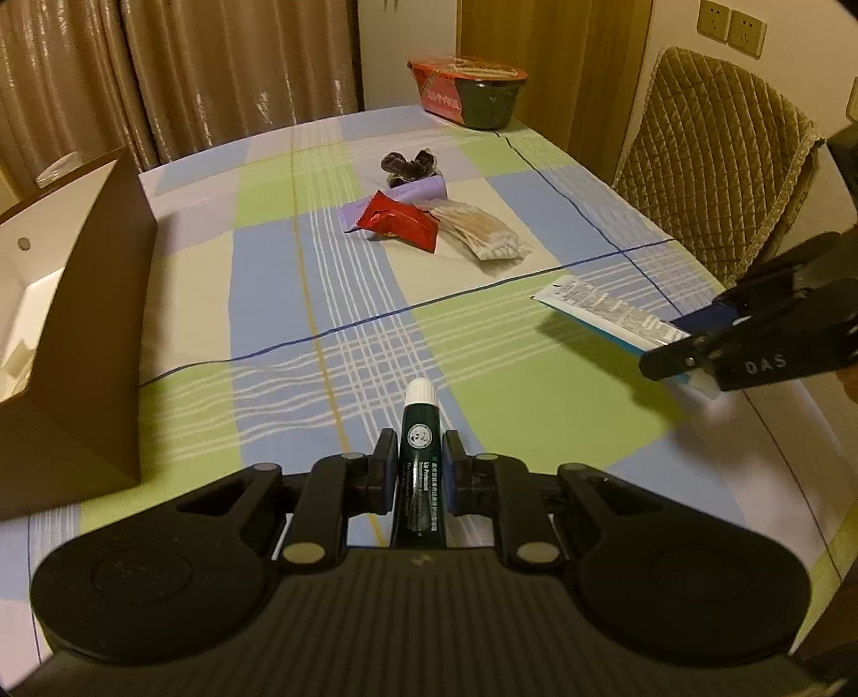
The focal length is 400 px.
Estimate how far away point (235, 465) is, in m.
0.226
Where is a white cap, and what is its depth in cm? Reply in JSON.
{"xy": [421, 390], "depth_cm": 16.3}
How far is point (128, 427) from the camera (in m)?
0.224
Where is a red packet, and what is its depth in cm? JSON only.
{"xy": [385, 216], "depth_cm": 34.6}
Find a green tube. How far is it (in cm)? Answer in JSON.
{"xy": [418, 511], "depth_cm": 11.5}
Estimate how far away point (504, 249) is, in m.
0.329
